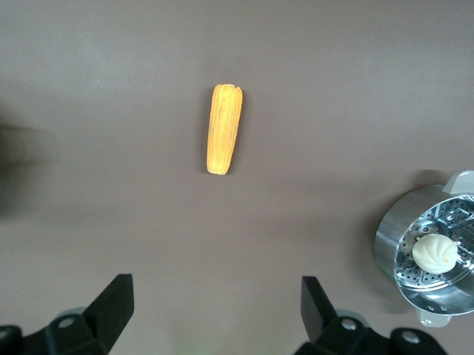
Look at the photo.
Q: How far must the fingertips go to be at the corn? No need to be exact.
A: 35 cm
